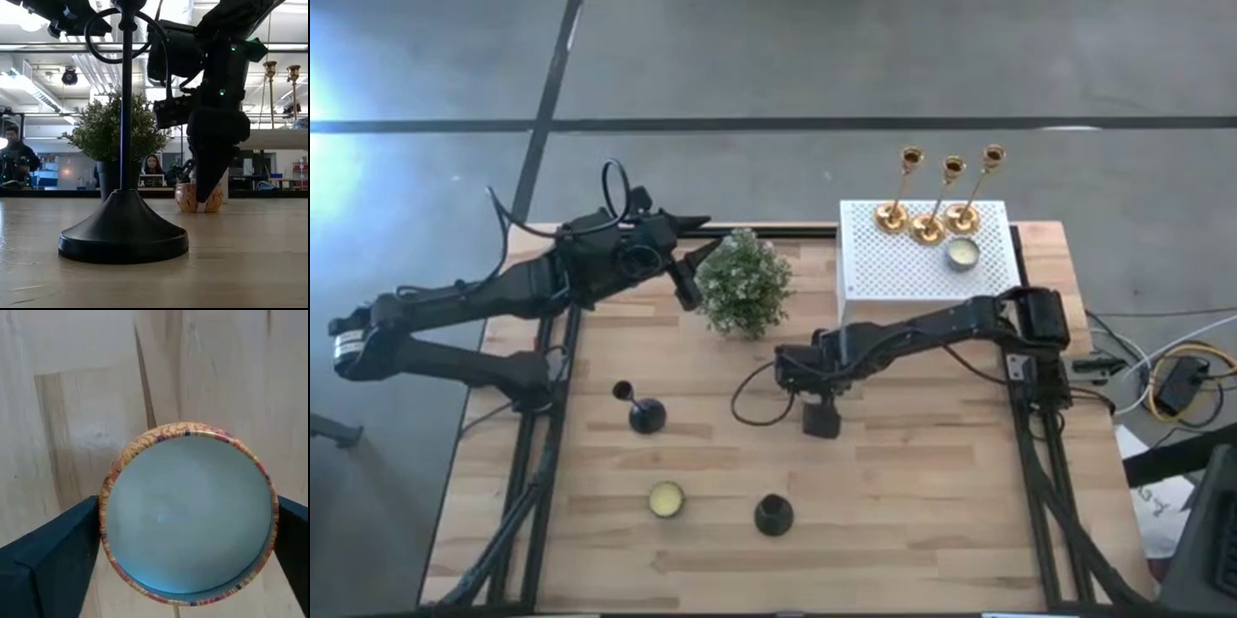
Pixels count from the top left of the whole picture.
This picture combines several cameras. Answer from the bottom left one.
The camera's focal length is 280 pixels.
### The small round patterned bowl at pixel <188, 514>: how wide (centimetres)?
Roughly 6.1 cm.

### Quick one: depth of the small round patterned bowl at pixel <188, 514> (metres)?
Roughly 0.097 m.

